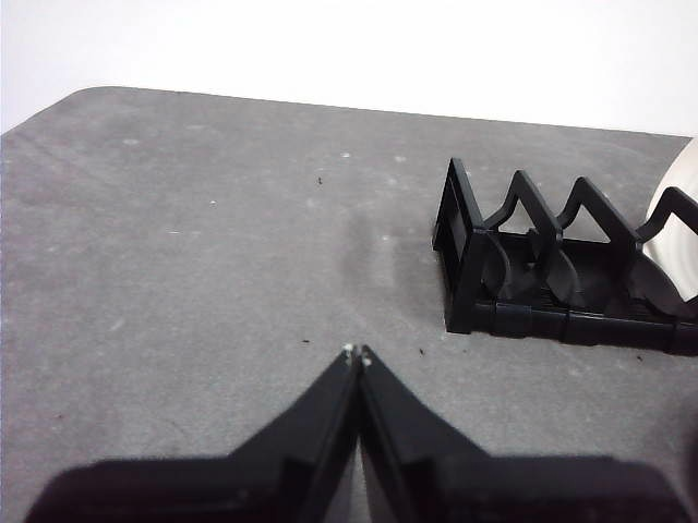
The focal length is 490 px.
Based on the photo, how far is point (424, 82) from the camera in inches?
28.67

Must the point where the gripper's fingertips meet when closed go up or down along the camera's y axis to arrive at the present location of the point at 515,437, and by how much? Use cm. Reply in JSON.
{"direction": "down", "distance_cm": 6.6}

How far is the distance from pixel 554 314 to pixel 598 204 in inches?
3.59

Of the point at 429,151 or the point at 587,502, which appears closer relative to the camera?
the point at 587,502

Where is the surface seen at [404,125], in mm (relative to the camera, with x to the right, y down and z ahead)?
(65, -190, 688)

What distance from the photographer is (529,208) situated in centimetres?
35.6

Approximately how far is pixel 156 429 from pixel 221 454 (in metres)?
0.04

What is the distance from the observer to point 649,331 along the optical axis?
327 mm

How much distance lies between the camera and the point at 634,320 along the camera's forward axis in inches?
12.84

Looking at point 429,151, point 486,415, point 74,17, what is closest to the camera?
point 486,415

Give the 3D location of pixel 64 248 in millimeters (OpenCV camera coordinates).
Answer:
(-214, -10, 364)

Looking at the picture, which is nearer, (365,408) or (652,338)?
(365,408)

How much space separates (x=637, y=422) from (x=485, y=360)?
8.8 centimetres

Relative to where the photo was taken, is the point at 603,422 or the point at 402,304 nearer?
the point at 603,422

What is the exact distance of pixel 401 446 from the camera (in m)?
0.08

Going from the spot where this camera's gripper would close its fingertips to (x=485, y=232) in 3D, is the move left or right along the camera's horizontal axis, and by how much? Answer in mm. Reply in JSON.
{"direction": "right", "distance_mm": 75}

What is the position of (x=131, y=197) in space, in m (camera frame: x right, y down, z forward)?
(-0.198, -0.057, 0.437)

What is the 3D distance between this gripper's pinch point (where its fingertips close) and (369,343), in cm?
18.1

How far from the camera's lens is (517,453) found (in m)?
0.26

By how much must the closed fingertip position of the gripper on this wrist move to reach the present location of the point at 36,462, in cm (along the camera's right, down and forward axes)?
(-14.5, 6.4, 9.2)

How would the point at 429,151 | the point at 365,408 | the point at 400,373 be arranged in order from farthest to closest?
the point at 429,151 → the point at 400,373 → the point at 365,408

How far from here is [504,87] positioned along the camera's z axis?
0.73 m

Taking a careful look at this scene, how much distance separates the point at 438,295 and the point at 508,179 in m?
0.26

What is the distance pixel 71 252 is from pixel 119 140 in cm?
22.8

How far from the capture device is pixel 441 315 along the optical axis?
0.34 m

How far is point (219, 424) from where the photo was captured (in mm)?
252

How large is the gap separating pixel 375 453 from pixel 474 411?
19.6cm
